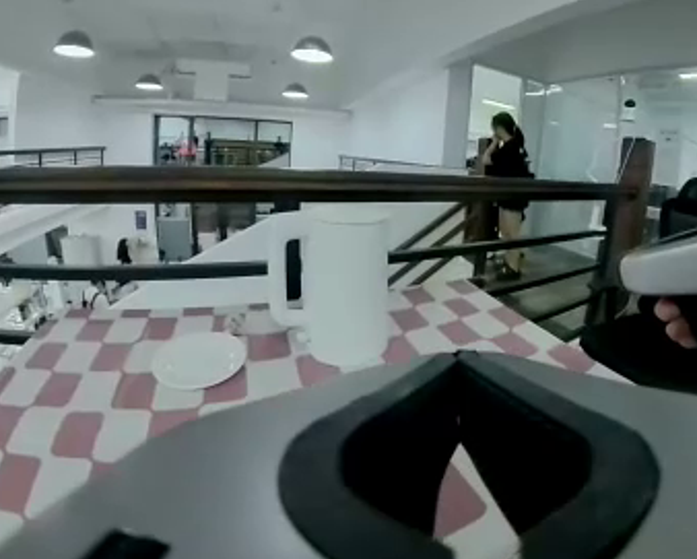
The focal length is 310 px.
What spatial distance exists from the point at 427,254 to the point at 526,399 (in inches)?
33.90

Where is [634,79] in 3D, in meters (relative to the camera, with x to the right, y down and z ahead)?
(3.256, -2.226, 2.069)

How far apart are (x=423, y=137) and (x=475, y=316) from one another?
3472mm

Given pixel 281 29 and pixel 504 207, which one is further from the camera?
pixel 281 29

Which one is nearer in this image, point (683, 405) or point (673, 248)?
point (683, 405)

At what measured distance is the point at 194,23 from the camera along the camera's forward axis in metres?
3.963

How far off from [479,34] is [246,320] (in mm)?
2741

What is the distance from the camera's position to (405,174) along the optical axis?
783 mm

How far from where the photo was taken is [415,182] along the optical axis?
78.9 centimetres

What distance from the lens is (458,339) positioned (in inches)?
22.83

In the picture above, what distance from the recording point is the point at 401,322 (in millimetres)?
652

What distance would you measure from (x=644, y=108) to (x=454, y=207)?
2741mm

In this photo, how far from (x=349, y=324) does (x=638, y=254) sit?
0.419 metres

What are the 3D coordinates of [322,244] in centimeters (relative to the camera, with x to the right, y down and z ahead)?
(-3.8, -5.0, 46.3)

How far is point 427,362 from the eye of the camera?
0.342 feet

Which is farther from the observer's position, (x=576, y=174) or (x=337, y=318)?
(x=576, y=174)

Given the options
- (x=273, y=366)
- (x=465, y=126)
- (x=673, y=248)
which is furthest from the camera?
(x=465, y=126)

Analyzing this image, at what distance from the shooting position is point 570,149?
3.185m

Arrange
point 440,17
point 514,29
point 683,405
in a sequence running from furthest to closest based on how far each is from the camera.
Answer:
point 440,17, point 514,29, point 683,405

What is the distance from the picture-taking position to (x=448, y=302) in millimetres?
725

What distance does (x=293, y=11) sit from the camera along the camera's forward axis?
3460 mm

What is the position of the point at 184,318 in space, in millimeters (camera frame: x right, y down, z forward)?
(-336, 89, 661)

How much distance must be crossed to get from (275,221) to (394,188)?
428mm
